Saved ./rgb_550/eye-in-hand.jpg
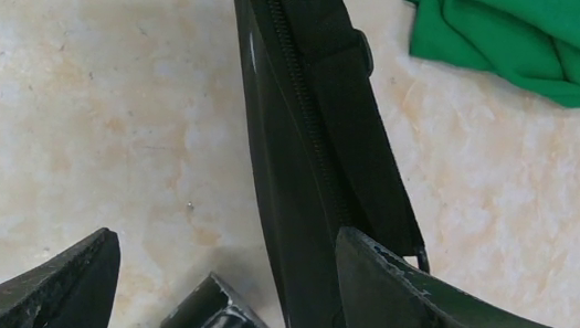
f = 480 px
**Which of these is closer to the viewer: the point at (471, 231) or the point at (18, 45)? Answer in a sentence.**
The point at (18, 45) sits closer.

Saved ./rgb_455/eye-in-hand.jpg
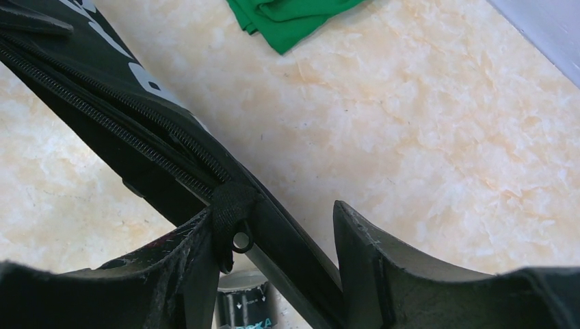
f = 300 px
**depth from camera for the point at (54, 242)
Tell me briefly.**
Close to 34.2 centimeters.

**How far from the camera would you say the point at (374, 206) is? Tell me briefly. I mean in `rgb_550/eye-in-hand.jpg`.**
Around 15.9 centimeters.

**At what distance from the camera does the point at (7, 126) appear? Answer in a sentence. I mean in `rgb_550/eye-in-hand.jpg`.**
It's 31.8 centimeters away.

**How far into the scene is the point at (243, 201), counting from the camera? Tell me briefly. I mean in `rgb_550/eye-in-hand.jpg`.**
About 38.5 centimeters.

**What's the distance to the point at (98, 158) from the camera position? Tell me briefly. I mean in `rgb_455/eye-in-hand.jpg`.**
About 35.0 centimeters from the camera.

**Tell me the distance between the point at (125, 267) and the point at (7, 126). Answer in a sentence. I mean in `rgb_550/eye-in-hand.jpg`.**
That's roughly 13.5 centimeters.

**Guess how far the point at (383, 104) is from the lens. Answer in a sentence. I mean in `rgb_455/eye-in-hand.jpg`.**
It's 37.7 centimeters away.

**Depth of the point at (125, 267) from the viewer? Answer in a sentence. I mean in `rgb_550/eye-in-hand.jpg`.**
The camera is 35.8 centimeters from the point at (125, 267).

